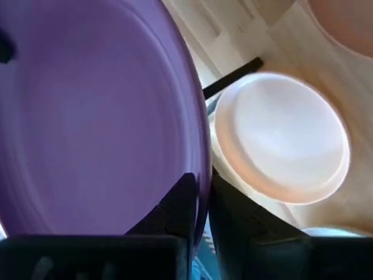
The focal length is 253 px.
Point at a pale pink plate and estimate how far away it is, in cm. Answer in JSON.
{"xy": [280, 148], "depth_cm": 34.4}
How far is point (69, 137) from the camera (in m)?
0.167
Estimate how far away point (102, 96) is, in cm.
14.6
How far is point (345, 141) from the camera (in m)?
0.261
